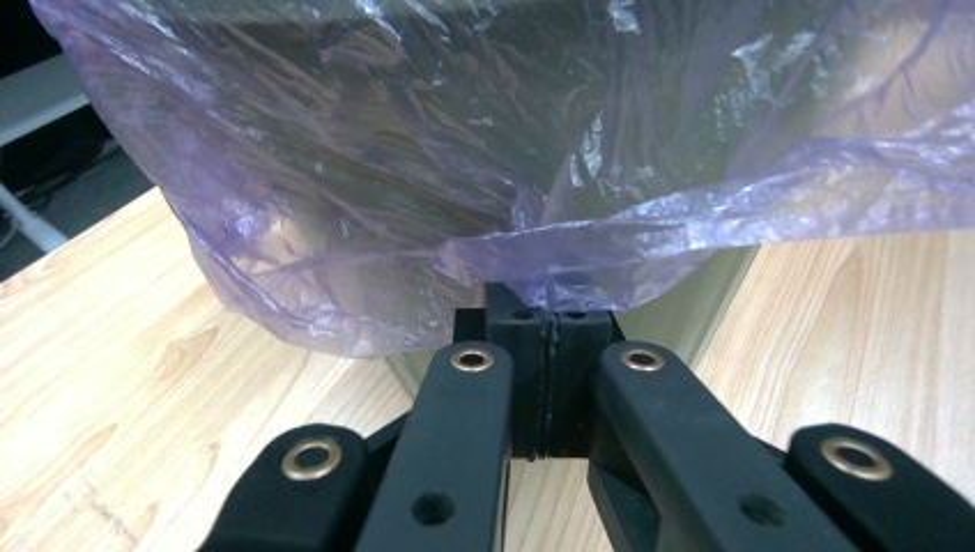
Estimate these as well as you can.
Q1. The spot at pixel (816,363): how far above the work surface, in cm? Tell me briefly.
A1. The spot at pixel (816,363) is 0.0 cm above the work surface.

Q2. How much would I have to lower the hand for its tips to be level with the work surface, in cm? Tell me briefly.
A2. To bring its tips level with the work surface, the hand must descend 12.8 cm.

